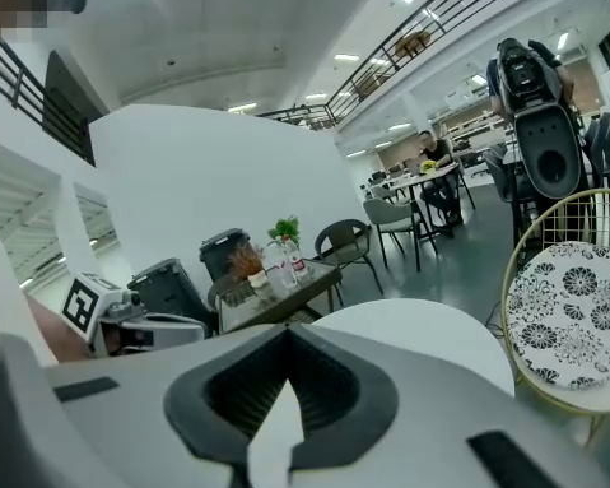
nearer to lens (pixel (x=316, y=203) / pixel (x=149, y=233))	pixel (x=149, y=233)
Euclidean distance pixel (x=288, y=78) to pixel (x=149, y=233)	17.4 feet
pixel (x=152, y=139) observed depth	6.9 feet
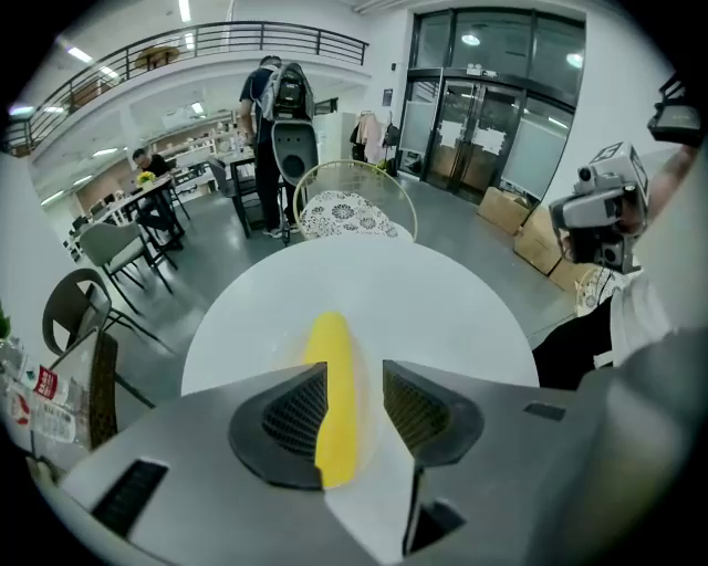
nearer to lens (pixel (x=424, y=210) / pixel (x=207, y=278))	pixel (x=207, y=278)
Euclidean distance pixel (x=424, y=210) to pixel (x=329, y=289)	9.1 feet
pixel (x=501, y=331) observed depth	0.7 feet
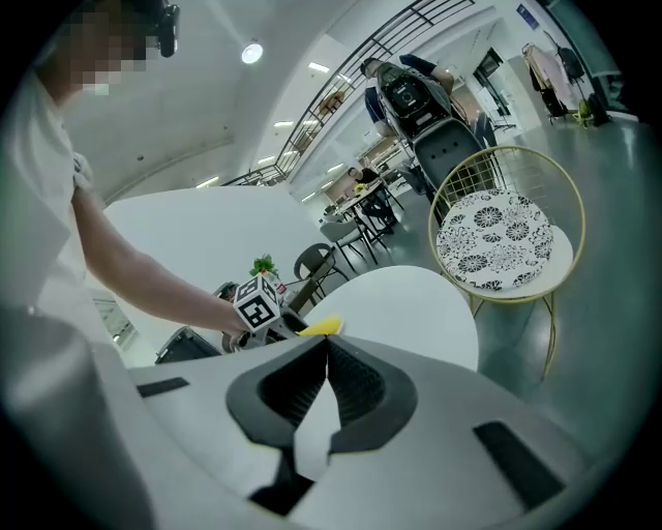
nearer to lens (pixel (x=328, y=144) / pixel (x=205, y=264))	pixel (x=205, y=264)
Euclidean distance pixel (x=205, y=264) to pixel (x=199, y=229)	2.1 feet
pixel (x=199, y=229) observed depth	7.0 feet
